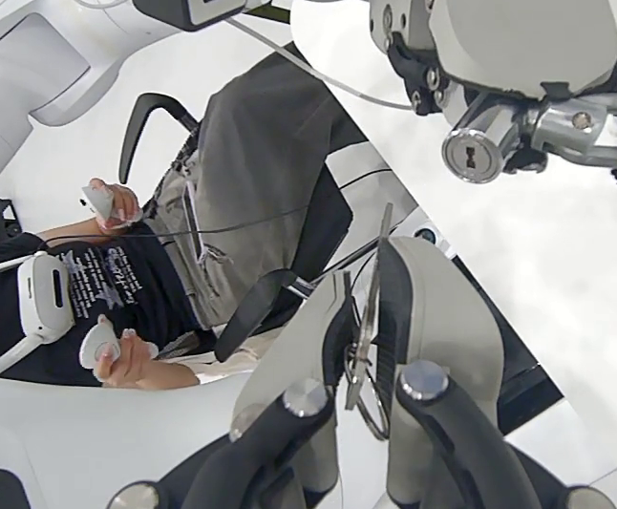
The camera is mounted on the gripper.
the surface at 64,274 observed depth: 0.845 m
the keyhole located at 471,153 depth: 0.126 m
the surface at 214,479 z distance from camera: 0.071 m
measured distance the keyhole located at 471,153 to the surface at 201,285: 0.868 m
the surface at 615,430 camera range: 0.377 m
